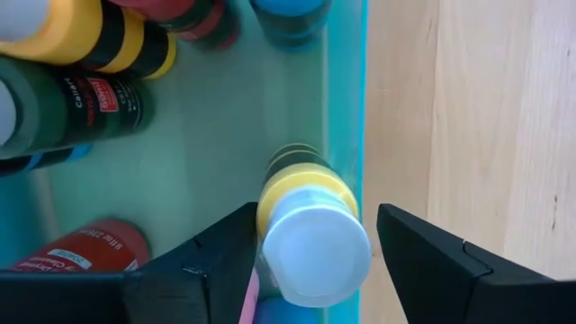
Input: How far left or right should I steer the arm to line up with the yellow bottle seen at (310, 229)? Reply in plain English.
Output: About 5mm left, I think.
